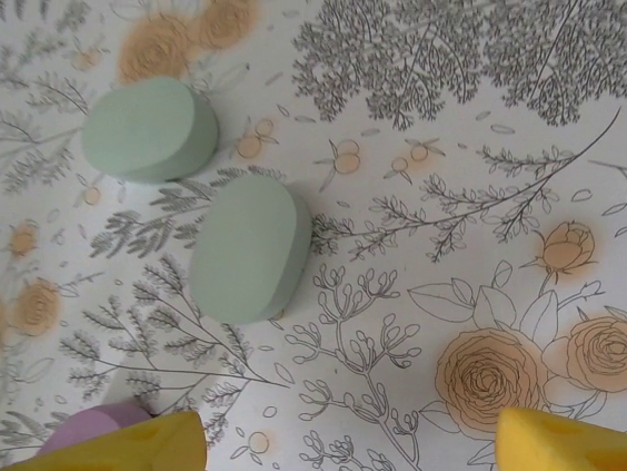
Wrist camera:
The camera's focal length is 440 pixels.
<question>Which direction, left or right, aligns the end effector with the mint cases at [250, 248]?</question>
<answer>left</answer>
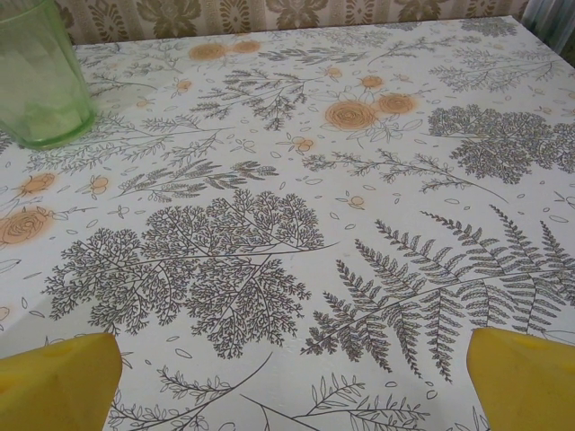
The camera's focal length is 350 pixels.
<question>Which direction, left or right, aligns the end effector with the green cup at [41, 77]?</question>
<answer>left</answer>
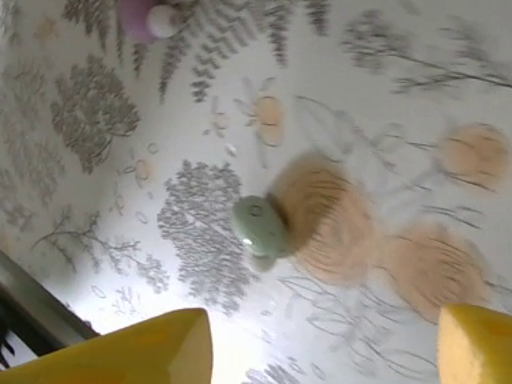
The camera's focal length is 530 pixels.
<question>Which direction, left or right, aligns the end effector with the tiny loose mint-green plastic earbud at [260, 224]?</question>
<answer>left</answer>
